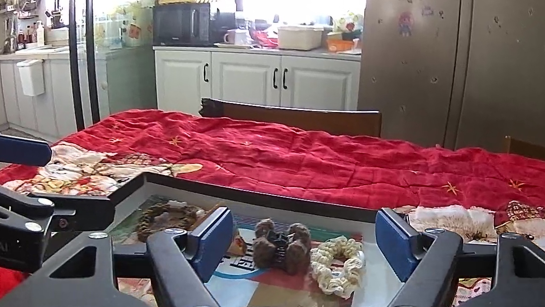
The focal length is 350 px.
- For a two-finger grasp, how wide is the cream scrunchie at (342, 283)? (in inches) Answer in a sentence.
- The width across the cream scrunchie at (342, 283) works out to 1.8 inches.
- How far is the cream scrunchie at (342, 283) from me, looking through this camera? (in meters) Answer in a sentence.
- The camera is separated from the cream scrunchie at (342, 283) by 0.275 meters.
